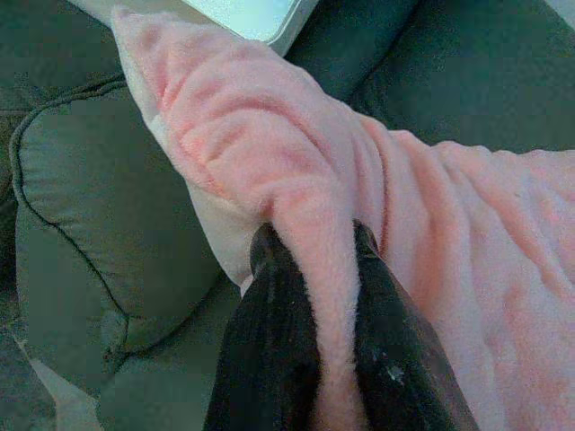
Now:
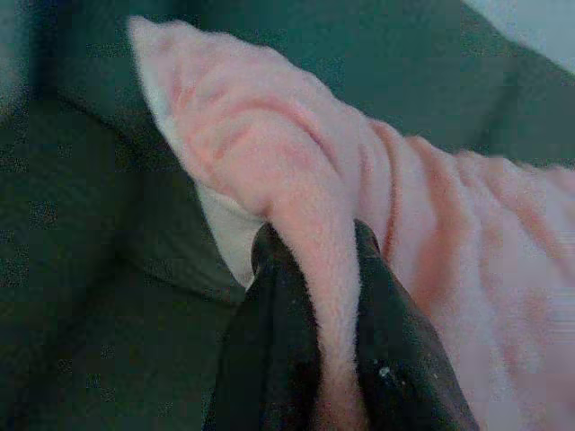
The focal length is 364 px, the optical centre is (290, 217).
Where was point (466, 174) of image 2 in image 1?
moved
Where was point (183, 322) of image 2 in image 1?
hidden
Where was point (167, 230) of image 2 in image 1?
hidden
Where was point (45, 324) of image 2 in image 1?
hidden
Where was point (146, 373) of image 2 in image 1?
hidden
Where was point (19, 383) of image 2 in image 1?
hidden
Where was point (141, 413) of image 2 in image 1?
hidden
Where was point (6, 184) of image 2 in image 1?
hidden
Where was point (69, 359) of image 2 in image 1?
hidden
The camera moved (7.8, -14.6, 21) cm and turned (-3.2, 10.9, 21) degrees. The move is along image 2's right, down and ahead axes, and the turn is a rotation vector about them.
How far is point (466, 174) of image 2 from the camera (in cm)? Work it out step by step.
In image 1: it moved, so can't triangulate
Depth by eye ~ 14.5 cm
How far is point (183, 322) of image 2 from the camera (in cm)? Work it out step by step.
In image 1: hidden, so can't triangulate
Depth by eye ~ 50.2 cm
